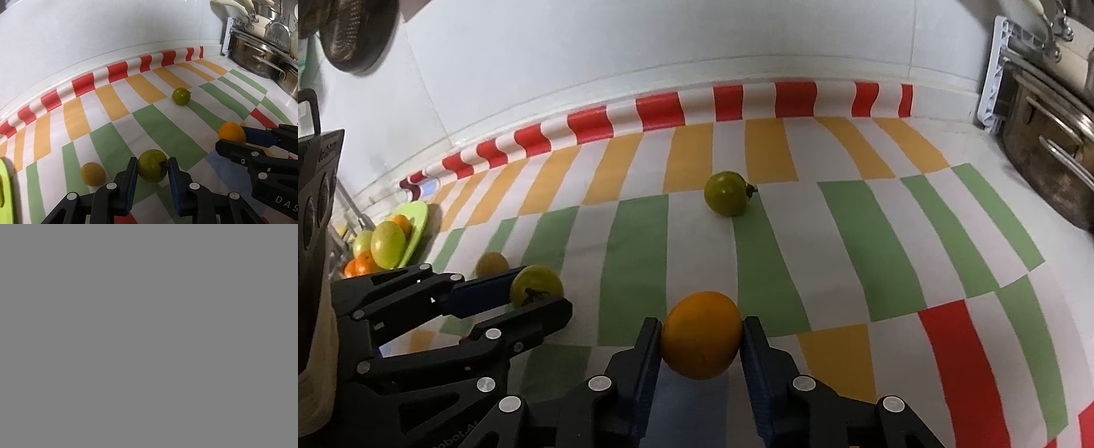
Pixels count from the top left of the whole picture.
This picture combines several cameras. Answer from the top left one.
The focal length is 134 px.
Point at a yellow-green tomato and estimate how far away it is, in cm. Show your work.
Pixel: (152, 169)
Endpoints: (137, 166), (167, 166)
Size in the image = 167 - 137 = 30 px
True size ≈ 2.5 cm
Depth = focal length * true size / size in the image = 134 * 2.5 / 30 = 11.2 cm
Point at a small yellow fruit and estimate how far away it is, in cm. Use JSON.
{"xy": [92, 173], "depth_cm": 11.7}
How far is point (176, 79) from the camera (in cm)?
27.2
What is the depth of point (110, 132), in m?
0.177
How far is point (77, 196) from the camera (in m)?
0.066
